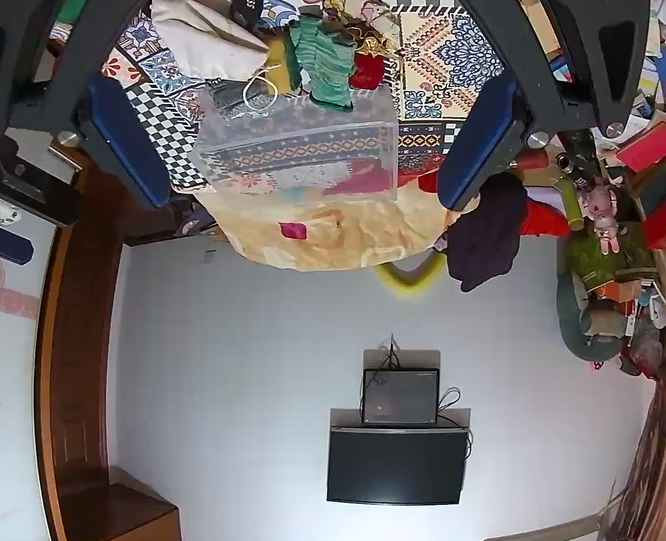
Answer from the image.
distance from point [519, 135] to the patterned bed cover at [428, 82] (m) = 0.334
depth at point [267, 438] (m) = 1.631
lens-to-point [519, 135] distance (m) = 0.074
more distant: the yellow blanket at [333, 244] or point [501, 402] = point [501, 402]
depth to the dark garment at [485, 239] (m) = 0.934
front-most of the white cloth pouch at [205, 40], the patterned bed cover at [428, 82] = white cloth pouch
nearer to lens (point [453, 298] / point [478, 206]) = point [478, 206]
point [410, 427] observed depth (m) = 1.459
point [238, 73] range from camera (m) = 0.267
